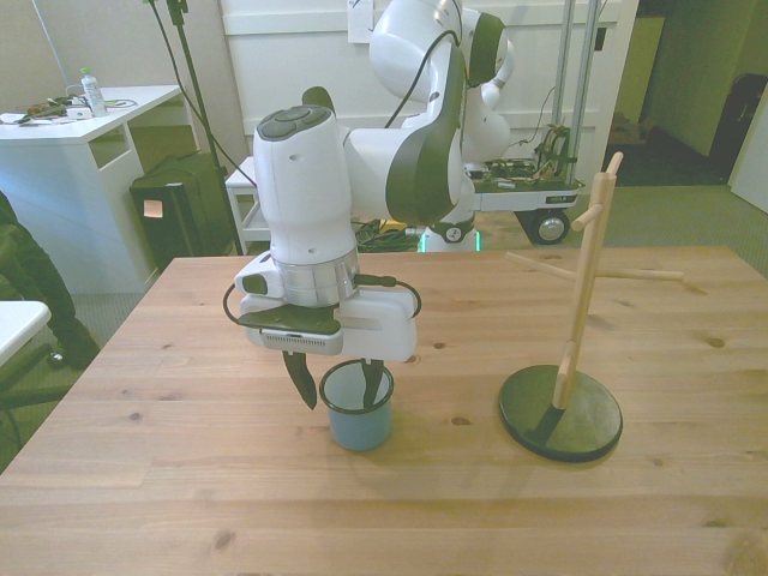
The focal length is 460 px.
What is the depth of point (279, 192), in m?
0.408
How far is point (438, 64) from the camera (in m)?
0.532
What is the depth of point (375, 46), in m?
0.592
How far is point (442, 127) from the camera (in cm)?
46.0
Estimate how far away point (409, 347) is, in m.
0.490
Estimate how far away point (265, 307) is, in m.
0.520
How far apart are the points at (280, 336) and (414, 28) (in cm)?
40.1
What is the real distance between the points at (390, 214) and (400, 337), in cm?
12.8
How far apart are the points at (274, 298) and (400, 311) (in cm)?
13.5
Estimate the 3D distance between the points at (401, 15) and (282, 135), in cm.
29.5
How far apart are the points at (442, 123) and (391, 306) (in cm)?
19.3
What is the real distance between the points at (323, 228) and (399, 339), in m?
0.140
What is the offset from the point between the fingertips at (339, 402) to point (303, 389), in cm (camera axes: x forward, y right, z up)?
-0.9, -4.4, 1.9
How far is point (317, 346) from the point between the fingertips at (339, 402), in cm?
10.2
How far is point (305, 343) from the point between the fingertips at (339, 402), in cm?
10.5
